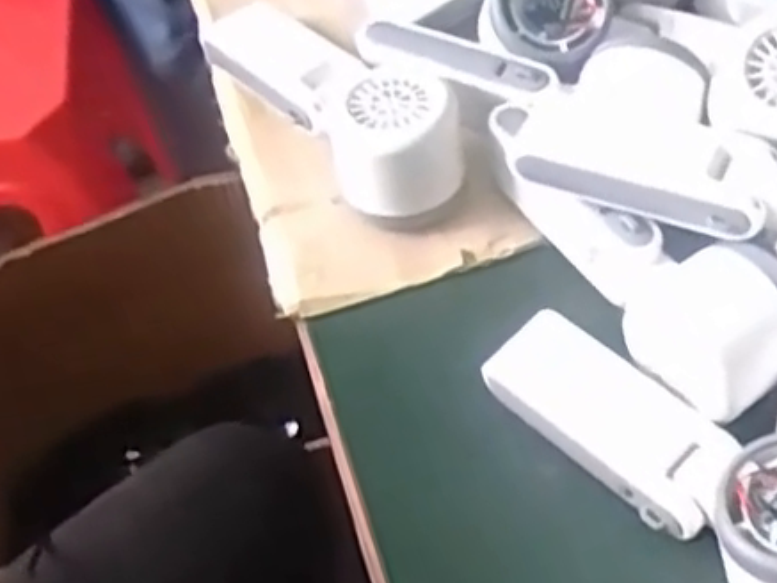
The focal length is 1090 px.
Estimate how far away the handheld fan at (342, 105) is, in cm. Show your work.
Opposite edges: (253, 3), (449, 202)
Actual size ~ 13.3 cm
Apparent size = sqrt((449 - 253)**2 + (202 - 3)**2) = 279 px
Distance = focal length * actual size / apparent size = 1090 * 13.3 / 279 = 52.0 cm
